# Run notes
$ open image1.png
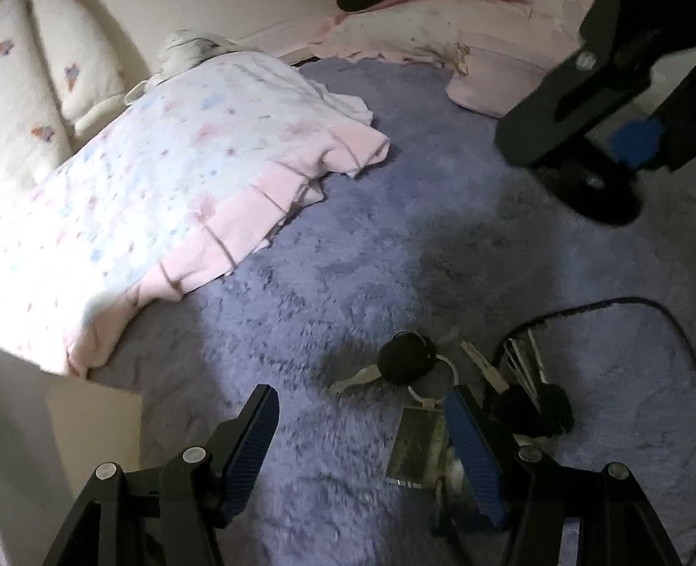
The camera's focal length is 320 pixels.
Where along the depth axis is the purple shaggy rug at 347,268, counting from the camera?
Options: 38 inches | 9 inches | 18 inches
9 inches

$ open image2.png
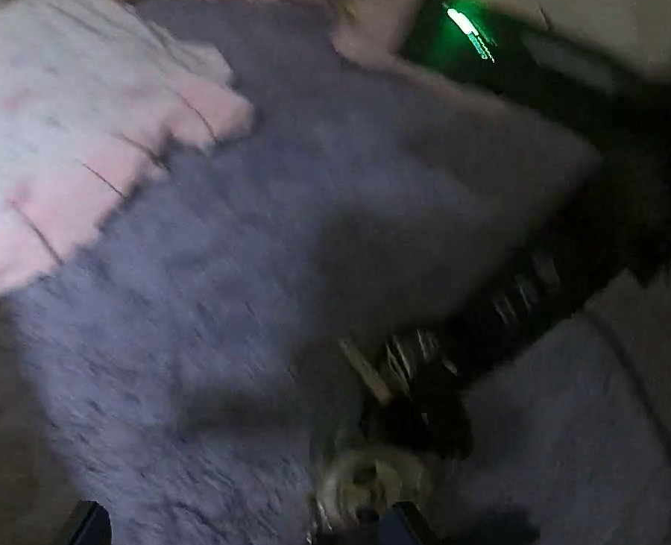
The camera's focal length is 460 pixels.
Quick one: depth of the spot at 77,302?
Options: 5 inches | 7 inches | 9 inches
9 inches

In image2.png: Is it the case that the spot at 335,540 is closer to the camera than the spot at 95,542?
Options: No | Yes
No

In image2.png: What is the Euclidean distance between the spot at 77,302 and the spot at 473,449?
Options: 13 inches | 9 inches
9 inches

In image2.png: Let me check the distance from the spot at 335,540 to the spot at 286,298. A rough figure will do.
5 inches.

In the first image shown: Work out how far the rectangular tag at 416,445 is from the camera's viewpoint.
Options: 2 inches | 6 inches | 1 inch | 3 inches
6 inches

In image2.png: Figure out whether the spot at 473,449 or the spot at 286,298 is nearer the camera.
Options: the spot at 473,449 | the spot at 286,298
the spot at 473,449

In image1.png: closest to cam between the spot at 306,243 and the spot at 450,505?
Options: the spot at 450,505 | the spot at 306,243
the spot at 450,505

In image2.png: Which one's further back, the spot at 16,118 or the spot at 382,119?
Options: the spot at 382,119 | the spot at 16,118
the spot at 382,119

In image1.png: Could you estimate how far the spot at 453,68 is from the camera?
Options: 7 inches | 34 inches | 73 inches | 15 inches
15 inches

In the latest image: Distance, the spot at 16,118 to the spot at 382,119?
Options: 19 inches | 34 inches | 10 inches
10 inches

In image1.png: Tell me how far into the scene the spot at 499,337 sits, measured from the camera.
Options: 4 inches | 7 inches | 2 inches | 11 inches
7 inches

